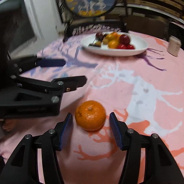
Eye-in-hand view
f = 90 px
The spot at 95,44 or the orange at 90,115, which one's closer? Reply in plain English. Closer: the orange at 90,115
The spot at 117,129 or the spot at 93,75, which one's closer? Reply in plain English. Closer: the spot at 117,129
The spot at 140,32 or the spot at 89,41, which one's closer? Reply in plain English. Closer: the spot at 89,41
